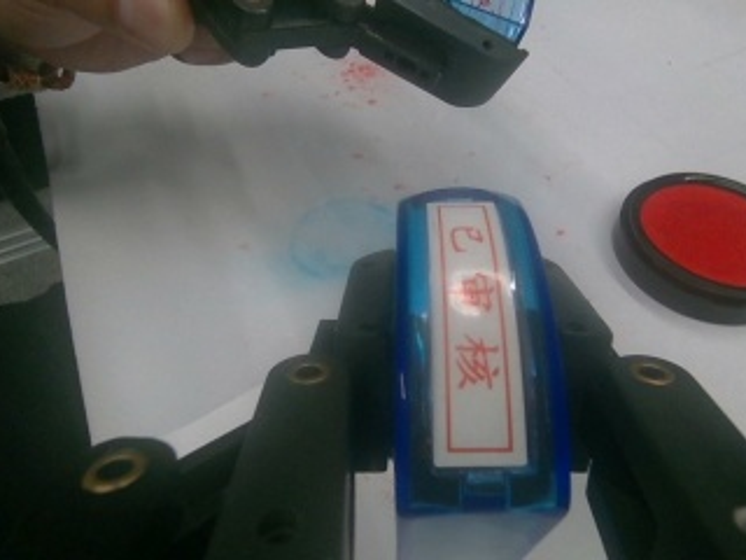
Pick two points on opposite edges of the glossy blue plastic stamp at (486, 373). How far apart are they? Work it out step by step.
True size ≈ 2.4 cm
Edges: (399, 373), (562, 373)
Apparent size = 562 - 399 = 163 px
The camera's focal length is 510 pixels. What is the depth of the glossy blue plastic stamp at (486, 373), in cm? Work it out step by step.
Depth = focal length * true size / apparent size = 510 * 2.4 / 163 = 7.5 cm
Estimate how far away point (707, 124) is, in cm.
25.4
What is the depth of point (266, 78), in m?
0.282
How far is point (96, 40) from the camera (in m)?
0.164
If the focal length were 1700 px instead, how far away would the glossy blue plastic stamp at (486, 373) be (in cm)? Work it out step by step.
Depth = focal length * true size / apparent size = 1700 * 2.4 / 163 = 25.0 cm
